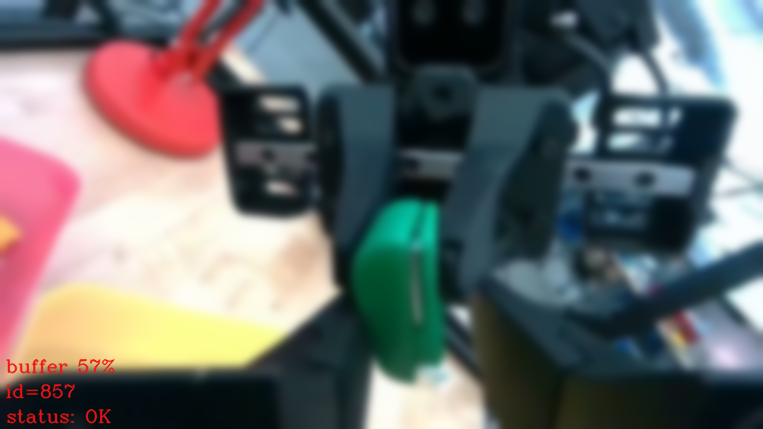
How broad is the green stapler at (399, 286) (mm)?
17 millimeters

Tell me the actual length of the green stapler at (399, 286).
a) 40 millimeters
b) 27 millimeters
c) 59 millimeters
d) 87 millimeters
a) 40 millimeters

